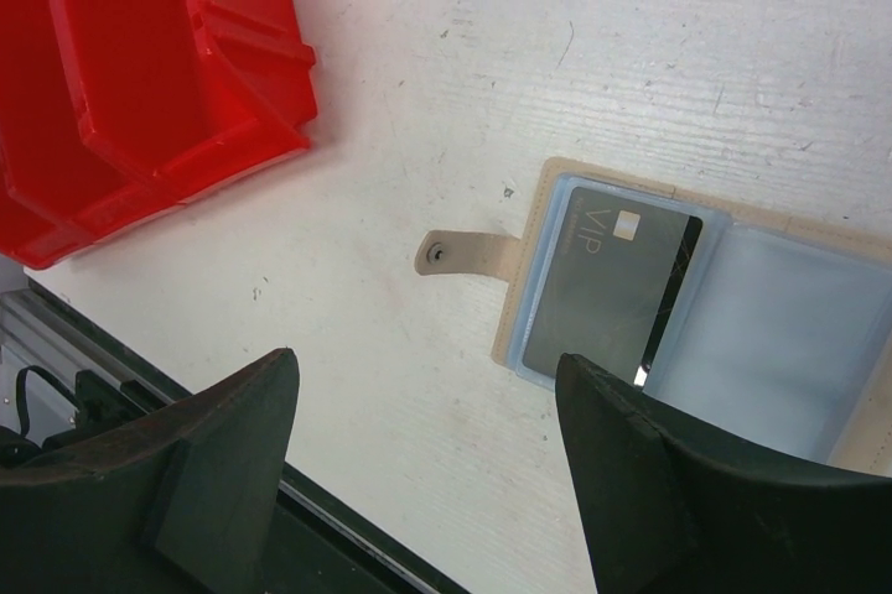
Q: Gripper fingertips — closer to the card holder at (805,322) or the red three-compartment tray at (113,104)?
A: The card holder.
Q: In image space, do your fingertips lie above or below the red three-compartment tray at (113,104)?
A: Below.
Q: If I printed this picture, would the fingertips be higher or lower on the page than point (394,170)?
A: Lower.
